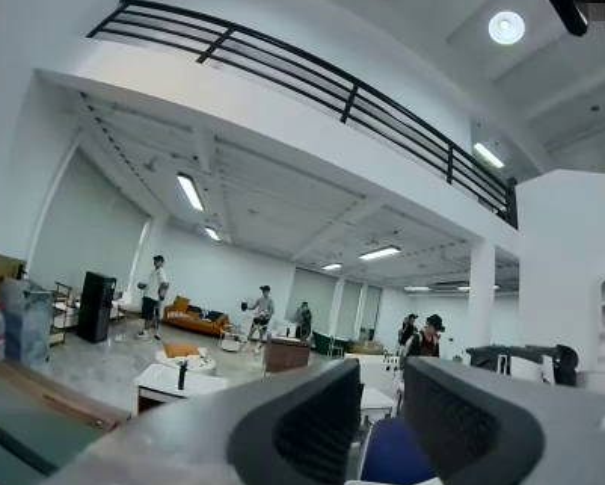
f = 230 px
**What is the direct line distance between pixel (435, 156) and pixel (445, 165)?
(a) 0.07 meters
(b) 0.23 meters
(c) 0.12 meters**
(b) 0.23 meters

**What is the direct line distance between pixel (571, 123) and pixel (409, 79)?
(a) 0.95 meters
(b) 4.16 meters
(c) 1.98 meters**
(b) 4.16 meters

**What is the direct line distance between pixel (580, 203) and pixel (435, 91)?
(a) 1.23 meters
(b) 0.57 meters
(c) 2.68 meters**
(c) 2.68 meters

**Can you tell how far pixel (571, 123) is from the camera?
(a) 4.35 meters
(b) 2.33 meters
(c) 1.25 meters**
(b) 2.33 meters

